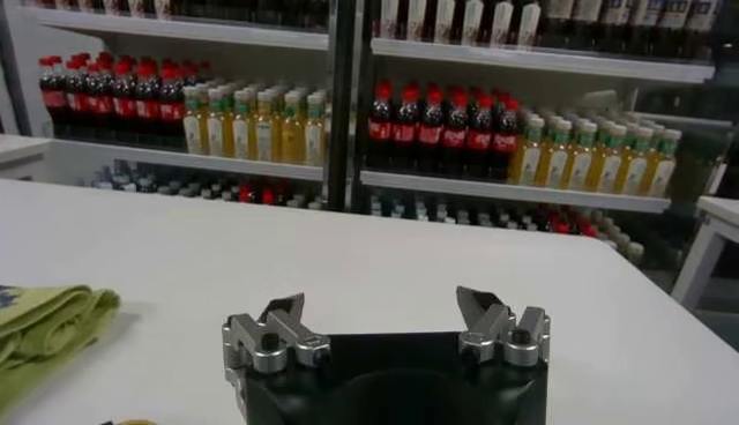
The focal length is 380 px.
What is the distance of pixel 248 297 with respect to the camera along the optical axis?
0.409 meters

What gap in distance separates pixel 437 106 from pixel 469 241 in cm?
59.5

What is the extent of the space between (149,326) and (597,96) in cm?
145.4

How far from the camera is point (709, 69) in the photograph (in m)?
0.968

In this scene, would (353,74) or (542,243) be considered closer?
(542,243)

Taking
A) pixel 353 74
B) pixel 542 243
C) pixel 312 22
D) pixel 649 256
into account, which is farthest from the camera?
pixel 649 256

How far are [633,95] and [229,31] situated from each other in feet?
4.252

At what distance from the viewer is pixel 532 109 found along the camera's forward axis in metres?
1.238

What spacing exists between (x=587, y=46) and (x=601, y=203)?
16.73 inches

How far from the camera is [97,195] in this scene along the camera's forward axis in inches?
24.29

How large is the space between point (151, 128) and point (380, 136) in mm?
688

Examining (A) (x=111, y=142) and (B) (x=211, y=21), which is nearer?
(B) (x=211, y=21)

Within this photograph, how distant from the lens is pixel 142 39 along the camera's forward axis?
133.8 cm

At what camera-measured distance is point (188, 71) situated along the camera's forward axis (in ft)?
3.873

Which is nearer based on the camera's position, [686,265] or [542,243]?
[542,243]

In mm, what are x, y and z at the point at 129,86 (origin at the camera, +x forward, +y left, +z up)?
(1104, 709, 381)

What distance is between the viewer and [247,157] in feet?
3.742

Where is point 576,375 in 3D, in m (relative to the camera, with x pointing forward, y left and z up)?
(0.343, -0.183, -0.143)

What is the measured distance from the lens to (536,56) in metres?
0.978

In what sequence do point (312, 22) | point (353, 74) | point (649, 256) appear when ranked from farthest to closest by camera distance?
point (649, 256) → point (312, 22) → point (353, 74)

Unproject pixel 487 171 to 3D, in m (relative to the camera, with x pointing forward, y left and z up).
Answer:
(1.116, -0.333, 0.133)

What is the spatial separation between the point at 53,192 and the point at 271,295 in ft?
1.532

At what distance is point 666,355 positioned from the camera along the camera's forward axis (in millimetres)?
380
